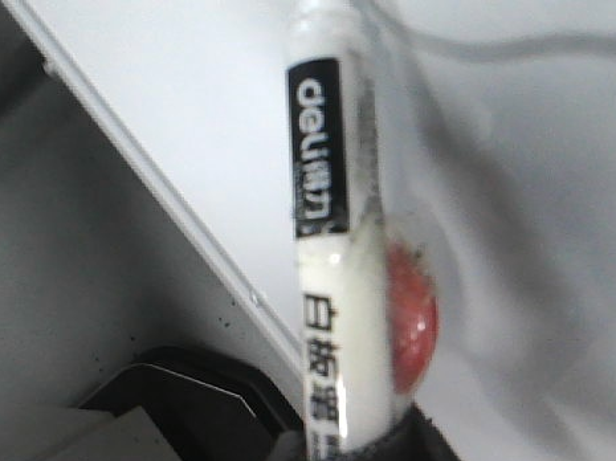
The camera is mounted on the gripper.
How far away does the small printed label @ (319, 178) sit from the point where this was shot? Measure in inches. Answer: 4.0 in.
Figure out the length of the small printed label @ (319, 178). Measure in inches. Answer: 1.1 in.
